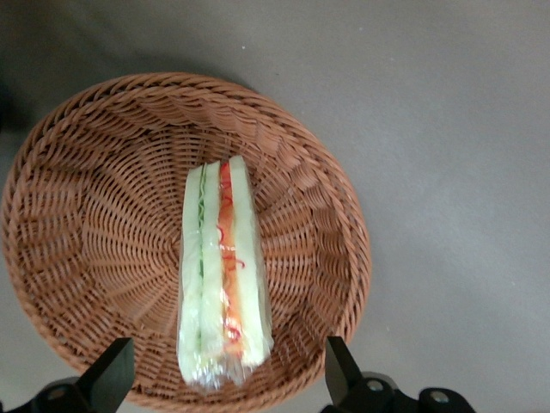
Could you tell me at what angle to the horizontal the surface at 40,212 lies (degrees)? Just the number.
58

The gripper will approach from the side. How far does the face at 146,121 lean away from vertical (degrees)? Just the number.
28

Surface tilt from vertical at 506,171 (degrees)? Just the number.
90

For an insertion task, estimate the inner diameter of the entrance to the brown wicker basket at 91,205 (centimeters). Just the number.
26.7

